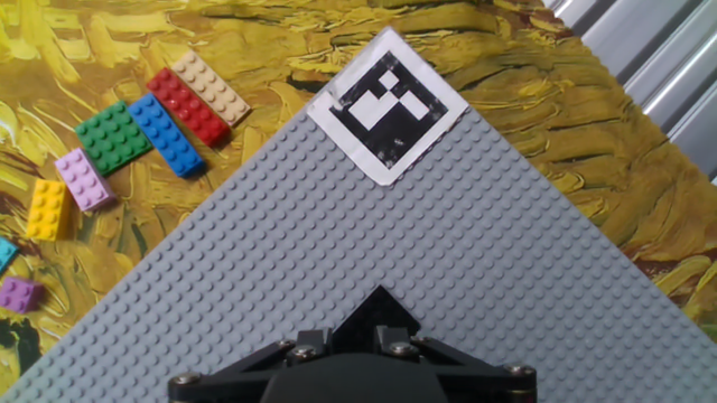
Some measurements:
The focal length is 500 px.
<question>I need the actual distance from the point at (9, 266) to the point at (433, 284), not the on-screen one. A rough figure will do.</question>
<answer>24 cm.</answer>
<question>camera to the point at (483, 291) distance pls
A rough figure will do.</question>
<answer>29 cm.</answer>
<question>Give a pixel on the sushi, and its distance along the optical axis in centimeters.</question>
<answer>I can't tell, because I don't see any sushi.</answer>
<question>Where in the image do you see a black-and-white square marker, and how far from the camera (in centimeters)?</question>
<answer>(385, 105), 30 cm</answer>
